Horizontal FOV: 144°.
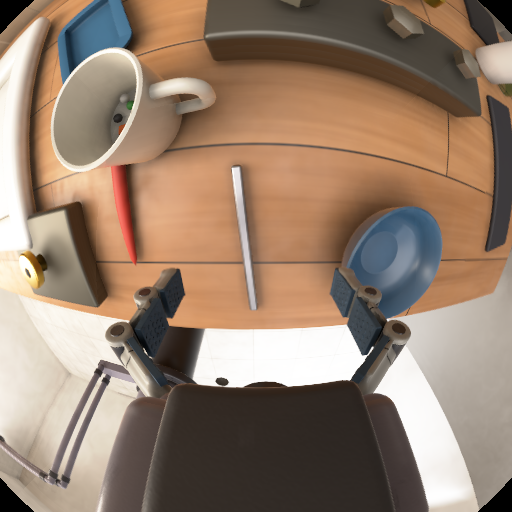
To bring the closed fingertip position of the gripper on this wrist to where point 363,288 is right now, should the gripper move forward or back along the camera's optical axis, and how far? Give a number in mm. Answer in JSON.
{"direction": "back", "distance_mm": 31}

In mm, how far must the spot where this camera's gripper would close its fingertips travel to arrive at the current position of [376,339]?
85

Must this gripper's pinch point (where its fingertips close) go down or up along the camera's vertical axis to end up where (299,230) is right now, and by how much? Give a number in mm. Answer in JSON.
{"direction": "up", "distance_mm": 43}

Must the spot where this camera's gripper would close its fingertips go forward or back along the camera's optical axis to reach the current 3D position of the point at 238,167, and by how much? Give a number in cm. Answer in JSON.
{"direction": "forward", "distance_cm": 2.6}

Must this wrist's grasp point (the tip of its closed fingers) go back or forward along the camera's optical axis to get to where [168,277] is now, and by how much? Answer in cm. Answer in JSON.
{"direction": "back", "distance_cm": 1.8}

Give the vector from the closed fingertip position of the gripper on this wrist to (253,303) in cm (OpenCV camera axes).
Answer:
(-0.4, 3.6, 8.8)

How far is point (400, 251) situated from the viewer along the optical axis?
0.20 metres

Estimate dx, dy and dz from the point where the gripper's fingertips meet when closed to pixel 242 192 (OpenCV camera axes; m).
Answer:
(-0.013, -0.074, 0.036)

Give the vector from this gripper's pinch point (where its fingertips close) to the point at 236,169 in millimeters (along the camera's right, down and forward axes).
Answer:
(-18, -93, 27)

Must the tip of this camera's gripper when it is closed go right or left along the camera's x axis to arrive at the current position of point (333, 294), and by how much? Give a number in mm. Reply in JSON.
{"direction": "right", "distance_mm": 54}

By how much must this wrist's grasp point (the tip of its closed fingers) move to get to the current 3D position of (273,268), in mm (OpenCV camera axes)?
(17, -4, 78)

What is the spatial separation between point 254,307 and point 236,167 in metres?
0.15

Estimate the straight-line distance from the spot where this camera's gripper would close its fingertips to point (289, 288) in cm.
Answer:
9.8

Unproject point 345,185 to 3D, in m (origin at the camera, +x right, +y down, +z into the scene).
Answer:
(0.087, -0.069, 0.178)

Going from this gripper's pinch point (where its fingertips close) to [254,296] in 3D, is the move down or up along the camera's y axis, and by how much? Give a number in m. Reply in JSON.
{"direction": "down", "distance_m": 0.027}

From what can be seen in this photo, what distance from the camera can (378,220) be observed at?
5.65 inches

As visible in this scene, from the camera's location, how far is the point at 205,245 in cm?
20.5

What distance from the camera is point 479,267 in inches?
8.74
